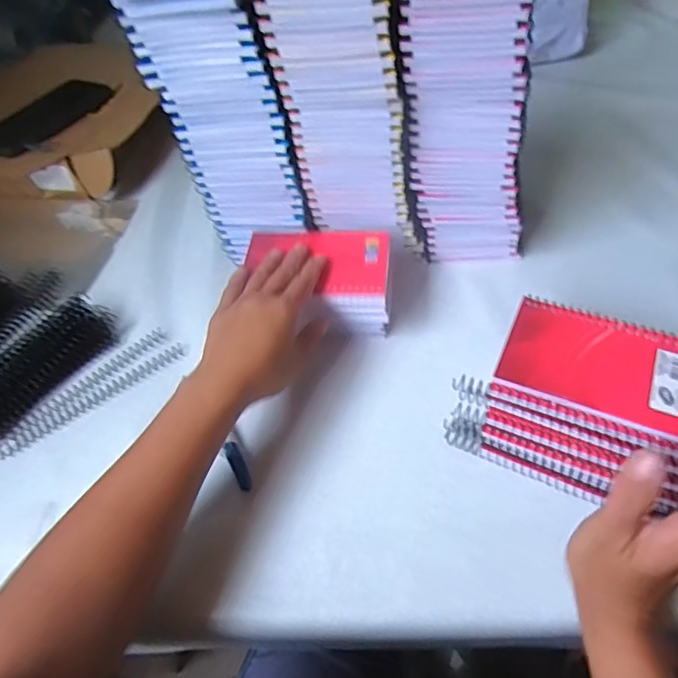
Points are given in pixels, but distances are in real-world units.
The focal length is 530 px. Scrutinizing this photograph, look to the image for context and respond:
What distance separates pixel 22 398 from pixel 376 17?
17.02 inches

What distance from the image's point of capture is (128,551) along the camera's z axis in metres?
0.327

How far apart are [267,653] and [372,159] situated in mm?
454

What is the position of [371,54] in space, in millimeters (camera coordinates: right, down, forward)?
(24, -203, 372)

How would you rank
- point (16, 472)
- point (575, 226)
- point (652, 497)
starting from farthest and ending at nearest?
point (575, 226), point (16, 472), point (652, 497)

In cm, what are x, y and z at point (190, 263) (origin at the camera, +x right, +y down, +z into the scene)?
(-15.7, -8.0, 56.9)

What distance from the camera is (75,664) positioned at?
29.6 cm

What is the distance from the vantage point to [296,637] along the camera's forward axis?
35.7 centimetres

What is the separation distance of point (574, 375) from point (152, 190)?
0.555 m

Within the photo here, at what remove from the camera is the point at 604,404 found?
0.341m

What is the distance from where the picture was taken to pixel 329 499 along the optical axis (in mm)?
404

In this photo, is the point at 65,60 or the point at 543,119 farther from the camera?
the point at 65,60

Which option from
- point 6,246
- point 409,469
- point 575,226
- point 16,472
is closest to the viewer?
point 409,469

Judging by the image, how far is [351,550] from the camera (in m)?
0.380

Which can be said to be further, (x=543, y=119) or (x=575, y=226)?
(x=543, y=119)

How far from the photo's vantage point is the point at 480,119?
41.3 centimetres

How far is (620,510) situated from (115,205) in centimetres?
65.2

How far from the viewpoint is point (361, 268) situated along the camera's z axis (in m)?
0.464

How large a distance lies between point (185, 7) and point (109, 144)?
33.6cm

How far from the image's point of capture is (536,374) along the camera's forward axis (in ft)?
1.170

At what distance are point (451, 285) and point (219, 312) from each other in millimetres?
229

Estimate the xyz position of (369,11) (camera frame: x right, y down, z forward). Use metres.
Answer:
(0.021, -0.221, 0.351)

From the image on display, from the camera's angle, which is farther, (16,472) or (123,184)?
(123,184)
